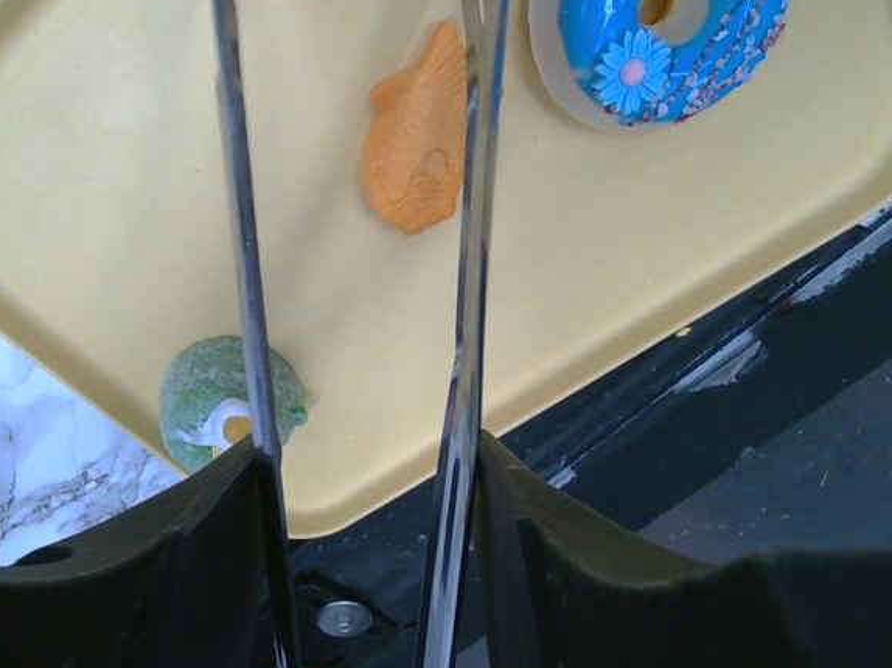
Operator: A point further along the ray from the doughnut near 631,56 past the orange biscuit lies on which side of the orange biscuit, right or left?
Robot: Left
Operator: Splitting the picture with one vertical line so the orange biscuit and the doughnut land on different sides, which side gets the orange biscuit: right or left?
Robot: Left
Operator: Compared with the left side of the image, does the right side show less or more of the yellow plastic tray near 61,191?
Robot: Less
